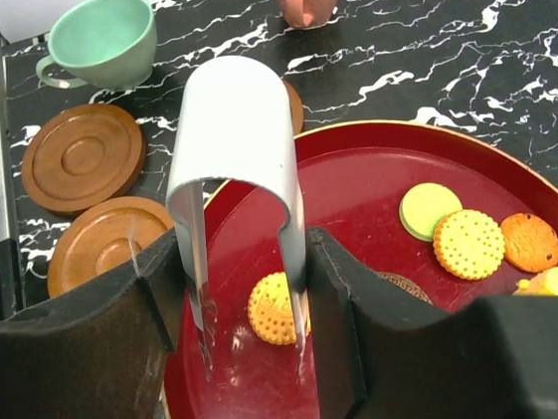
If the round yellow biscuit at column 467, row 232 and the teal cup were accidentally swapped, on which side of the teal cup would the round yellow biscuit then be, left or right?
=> left
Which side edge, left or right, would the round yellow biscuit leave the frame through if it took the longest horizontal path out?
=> left
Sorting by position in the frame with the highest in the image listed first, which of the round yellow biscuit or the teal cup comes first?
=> the teal cup
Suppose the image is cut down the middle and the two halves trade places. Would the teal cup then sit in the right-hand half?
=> yes
